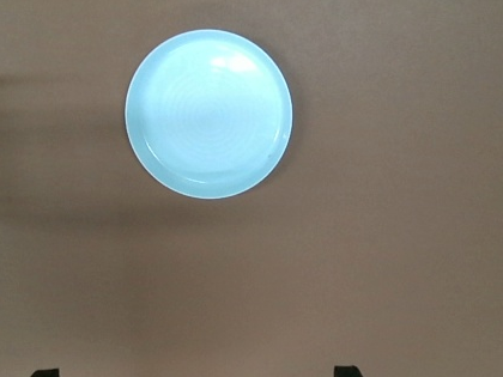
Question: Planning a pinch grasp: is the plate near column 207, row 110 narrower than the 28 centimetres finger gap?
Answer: Yes

